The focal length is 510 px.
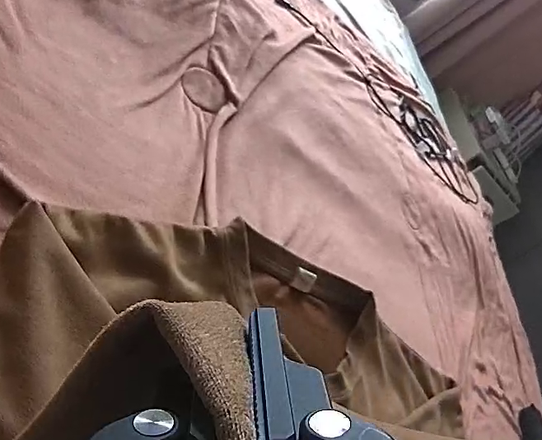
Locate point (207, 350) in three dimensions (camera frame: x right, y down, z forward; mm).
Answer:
(-12, 25, 96)

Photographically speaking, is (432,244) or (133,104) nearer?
(133,104)

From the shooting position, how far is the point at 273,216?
471mm

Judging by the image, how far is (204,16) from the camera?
526 millimetres

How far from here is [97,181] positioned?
0.331 meters

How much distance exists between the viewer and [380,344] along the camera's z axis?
0.482 metres

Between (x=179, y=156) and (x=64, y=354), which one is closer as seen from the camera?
(x=64, y=354)

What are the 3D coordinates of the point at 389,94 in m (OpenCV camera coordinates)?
(0.226, -0.234, 0.922)

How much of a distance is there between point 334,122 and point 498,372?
0.481 metres

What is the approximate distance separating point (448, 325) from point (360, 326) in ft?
0.829

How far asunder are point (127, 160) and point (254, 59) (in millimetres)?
257

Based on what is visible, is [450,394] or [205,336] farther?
[450,394]

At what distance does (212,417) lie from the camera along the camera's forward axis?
8.5 centimetres

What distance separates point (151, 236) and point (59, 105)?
119mm

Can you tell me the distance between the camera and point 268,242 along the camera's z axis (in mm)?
413

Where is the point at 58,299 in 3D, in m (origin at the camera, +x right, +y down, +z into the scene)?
(-0.113, 0.044, 0.252)

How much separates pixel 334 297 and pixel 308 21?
49.0 centimetres

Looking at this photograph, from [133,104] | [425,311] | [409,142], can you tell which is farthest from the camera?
[409,142]

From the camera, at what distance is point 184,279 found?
1.088 feet

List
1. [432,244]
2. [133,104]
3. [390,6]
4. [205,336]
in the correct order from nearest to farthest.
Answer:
1. [205,336]
2. [133,104]
3. [432,244]
4. [390,6]

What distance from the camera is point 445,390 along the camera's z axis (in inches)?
20.94

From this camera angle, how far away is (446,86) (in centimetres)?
184.6
